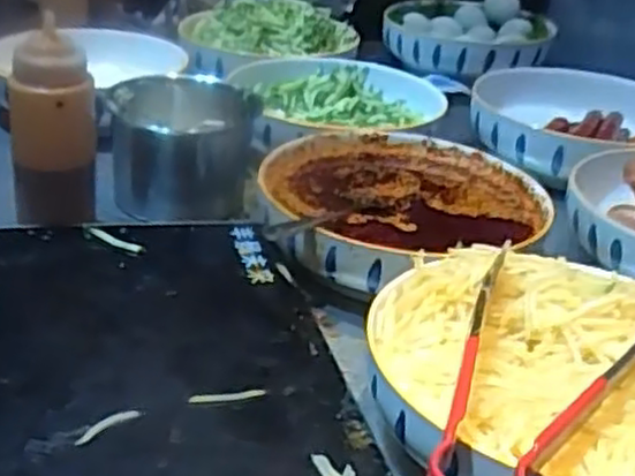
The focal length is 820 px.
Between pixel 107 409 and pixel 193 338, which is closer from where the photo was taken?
pixel 107 409

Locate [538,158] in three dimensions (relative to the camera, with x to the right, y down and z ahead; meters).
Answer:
(0.212, -0.076, 0.849)

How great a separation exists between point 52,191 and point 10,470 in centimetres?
28.6

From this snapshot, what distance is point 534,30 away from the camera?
120.8 cm

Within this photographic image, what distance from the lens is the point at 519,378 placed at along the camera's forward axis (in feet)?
1.582

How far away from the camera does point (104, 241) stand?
24.60 inches

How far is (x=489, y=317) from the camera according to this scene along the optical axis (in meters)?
0.531

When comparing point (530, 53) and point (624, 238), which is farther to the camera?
point (530, 53)

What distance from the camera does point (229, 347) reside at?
0.532 meters

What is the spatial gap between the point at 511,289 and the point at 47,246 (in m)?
0.339

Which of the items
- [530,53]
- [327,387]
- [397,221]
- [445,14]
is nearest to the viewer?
[327,387]

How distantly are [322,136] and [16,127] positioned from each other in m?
0.279

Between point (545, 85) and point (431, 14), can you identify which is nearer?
point (545, 85)

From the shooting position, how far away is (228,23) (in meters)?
1.046

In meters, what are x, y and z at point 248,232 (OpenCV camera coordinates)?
(-0.056, -0.005, 0.661)

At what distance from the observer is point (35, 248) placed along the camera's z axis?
608mm

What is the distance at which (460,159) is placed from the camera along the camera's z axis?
0.770 m

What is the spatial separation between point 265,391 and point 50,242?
0.771 feet

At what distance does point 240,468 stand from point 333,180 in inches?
13.31

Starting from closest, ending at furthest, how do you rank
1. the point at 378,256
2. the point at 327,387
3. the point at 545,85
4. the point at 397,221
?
the point at 327,387 < the point at 378,256 < the point at 397,221 < the point at 545,85

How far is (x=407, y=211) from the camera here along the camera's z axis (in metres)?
0.668

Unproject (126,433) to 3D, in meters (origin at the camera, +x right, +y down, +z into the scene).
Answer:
(-0.105, 0.109, 0.438)

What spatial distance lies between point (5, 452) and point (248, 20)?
28.61 inches
